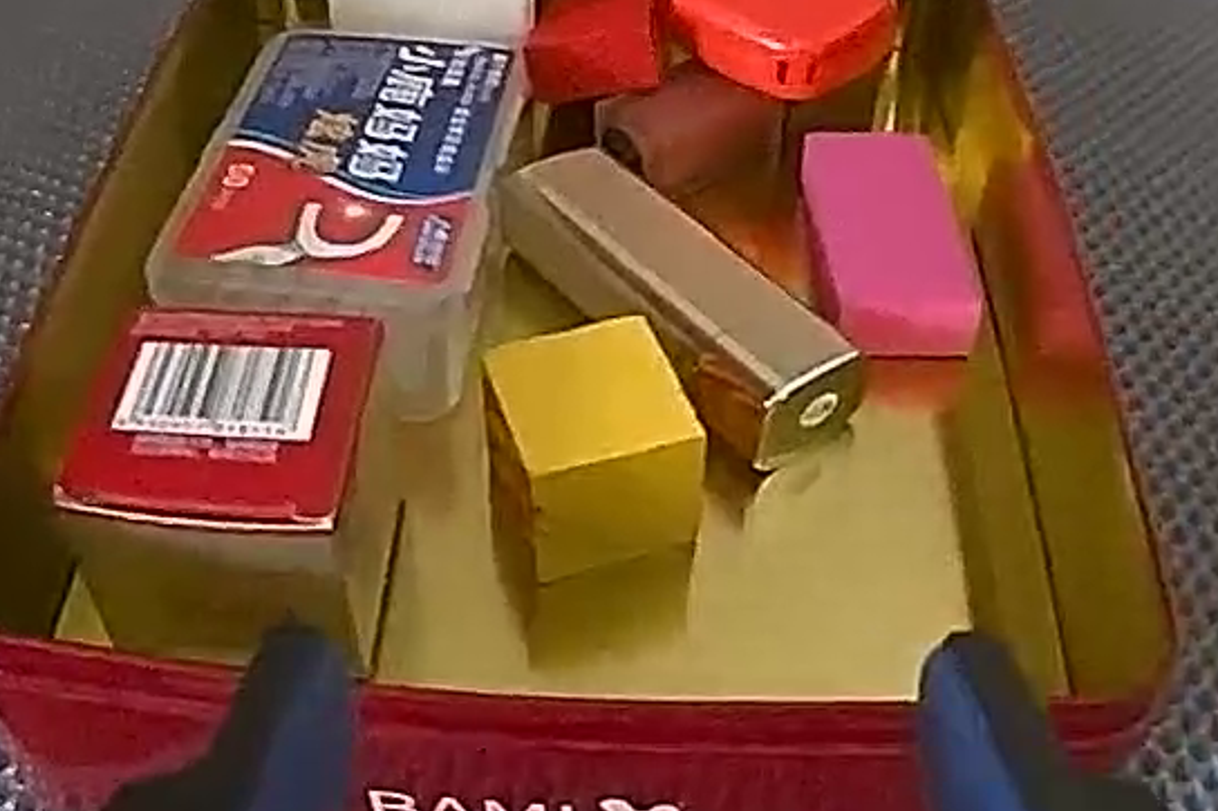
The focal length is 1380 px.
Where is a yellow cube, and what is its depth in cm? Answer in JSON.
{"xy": [592, 444], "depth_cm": 22.8}
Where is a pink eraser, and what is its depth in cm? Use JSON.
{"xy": [887, 236], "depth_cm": 29.4}
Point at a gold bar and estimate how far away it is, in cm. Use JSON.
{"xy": [681, 303], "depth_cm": 26.8}
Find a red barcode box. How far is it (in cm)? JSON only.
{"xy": [222, 444], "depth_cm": 20.2}
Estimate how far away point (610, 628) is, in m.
0.24
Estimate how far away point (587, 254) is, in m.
0.28
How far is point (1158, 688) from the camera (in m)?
0.17
